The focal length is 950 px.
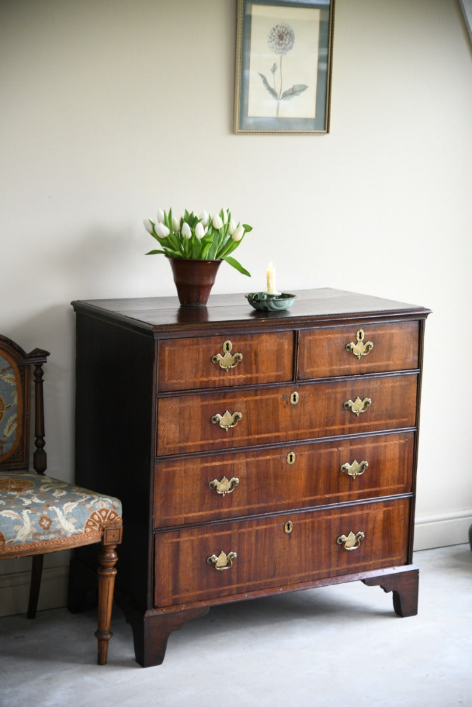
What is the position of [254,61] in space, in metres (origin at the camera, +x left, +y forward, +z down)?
(-0.06, 3.13, -0.97)

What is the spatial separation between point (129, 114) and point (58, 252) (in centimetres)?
49

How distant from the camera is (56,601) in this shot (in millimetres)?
3104

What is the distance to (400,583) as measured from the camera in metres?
3.08

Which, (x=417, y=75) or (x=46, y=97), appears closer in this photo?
(x=46, y=97)

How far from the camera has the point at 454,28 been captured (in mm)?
3475

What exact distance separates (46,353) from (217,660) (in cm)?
104

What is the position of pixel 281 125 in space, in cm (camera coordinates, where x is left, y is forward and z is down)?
(-16, 322, -78)

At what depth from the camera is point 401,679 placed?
8.82ft

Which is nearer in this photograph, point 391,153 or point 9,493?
point 9,493

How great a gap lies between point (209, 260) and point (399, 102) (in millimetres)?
1134

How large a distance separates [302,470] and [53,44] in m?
1.48

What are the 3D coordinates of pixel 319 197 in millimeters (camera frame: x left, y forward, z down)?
(-297, 3357, -553)

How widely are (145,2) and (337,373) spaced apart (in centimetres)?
130

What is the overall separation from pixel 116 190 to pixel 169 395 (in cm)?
78

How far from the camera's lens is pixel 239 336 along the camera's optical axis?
2.66 m

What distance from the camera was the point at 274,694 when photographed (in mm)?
2586

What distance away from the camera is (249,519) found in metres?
2.78

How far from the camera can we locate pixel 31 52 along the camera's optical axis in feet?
9.25

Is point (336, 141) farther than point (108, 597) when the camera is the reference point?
Yes

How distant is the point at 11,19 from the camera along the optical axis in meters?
2.78
